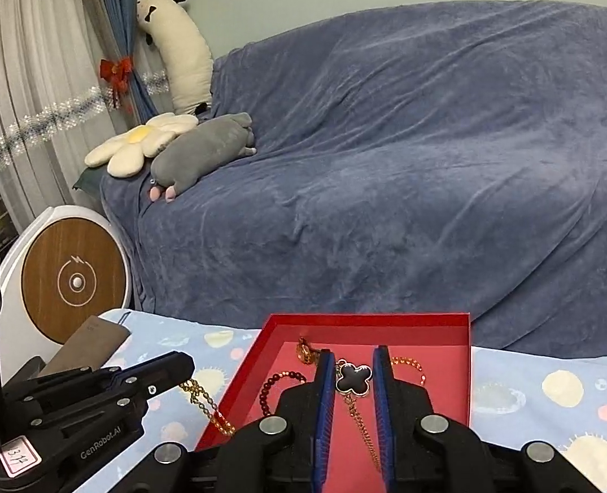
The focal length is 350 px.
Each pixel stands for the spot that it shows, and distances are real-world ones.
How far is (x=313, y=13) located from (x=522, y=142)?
1.07 meters

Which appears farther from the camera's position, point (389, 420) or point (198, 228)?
point (198, 228)

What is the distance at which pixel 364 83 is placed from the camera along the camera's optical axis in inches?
41.58

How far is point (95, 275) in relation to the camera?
3.612 ft

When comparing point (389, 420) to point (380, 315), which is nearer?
point (389, 420)

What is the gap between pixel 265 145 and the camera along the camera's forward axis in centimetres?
133.6

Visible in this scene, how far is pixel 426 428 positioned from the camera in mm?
72

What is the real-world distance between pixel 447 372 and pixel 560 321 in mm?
499

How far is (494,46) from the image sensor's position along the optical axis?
85.6 cm

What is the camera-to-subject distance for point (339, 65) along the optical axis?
114.1 centimetres

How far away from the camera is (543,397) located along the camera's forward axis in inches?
10.02

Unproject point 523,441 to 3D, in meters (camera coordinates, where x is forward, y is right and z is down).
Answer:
(0.227, 0.191, 0.173)

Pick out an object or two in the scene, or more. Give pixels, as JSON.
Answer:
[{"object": "black clover pendant", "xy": [352, 378]}]

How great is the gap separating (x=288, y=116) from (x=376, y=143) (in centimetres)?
44.3

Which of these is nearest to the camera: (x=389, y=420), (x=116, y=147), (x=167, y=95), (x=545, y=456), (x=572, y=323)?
(x=545, y=456)

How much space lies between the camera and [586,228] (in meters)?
0.54

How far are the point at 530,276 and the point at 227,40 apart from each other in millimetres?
1698

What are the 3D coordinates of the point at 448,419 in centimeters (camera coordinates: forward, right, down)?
(7.4, 3.5, 4.3)
